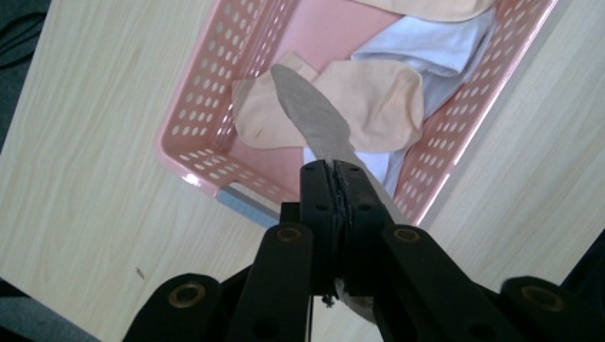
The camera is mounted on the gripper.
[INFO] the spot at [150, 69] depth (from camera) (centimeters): 33.0
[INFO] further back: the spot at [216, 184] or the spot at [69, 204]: spot at [69, 204]
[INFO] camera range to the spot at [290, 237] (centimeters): 7.5
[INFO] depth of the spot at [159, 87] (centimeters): 33.1
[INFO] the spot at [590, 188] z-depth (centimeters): 28.3
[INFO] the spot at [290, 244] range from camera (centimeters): 7.1
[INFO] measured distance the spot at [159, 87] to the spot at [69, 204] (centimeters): 18.3
